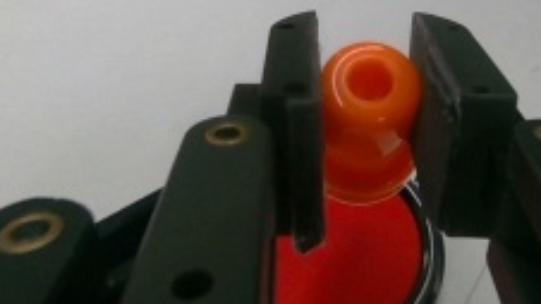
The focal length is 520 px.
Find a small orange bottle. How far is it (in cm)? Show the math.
Position in the image: (372, 92)
Endpoints: (371, 44), (371, 202)
Span in pixels = 202 - 44 = 158 px
Actual span: about 3.2 cm
Depth = focal length * actual span / span in pixels = 520 * 3.2 / 158 = 10.5 cm
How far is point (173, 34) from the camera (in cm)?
22.0
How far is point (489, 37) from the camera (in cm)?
22.7
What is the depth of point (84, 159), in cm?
17.9
